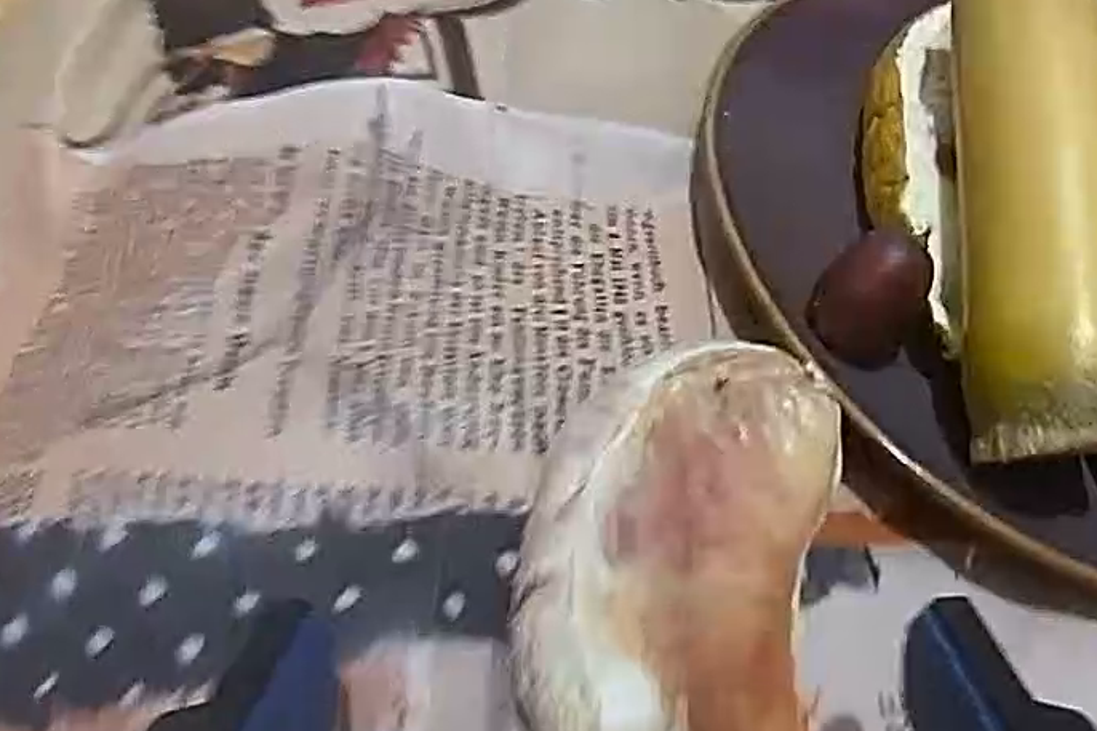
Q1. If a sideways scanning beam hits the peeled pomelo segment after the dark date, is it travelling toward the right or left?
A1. Left

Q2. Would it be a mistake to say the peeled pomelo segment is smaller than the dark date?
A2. Yes

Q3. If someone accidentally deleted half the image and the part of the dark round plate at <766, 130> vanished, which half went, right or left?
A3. Right

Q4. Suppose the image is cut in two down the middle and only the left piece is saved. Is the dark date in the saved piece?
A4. No

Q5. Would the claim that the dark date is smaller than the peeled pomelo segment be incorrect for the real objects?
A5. No

